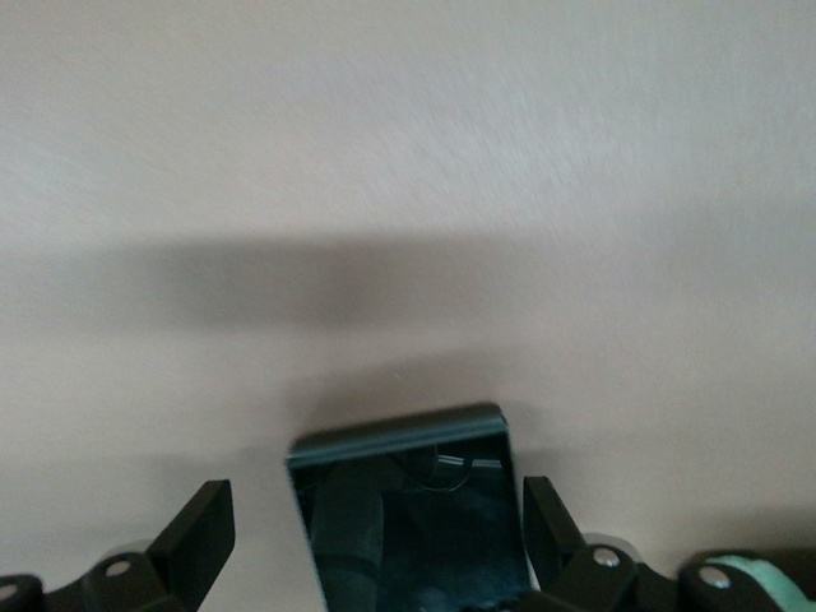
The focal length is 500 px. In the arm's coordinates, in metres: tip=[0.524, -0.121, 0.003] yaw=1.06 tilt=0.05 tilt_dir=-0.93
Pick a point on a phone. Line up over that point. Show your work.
Phone: pixel (408, 523)
Going straight down, the gripper lands at: (378, 487)
Error right in the image ≈ 0.010 m
Error up in the image ≈ -0.013 m
Image right, in the arm's axes = (cos(yaw), sin(yaw)) = (cos(1.06), sin(1.06)) = (0.489, 0.872)
Image up, in the arm's axes = (-sin(yaw), cos(yaw)) = (-0.872, 0.489)
Move = error right * image right + error up * image up = 0.010 * (0.489, 0.872) + (-0.013) * (-0.872, 0.489) = (0.016, 0.002) m
Target = tip + move = (0.524, -0.121) + (0.016, 0.002) = (0.540, -0.119) m
Length of the move = sqrt(0.016^2 + 0.002^2) = 0.016 m
Lined up before moving (within 0.02 m)? 0.016 < 0.02, so yes
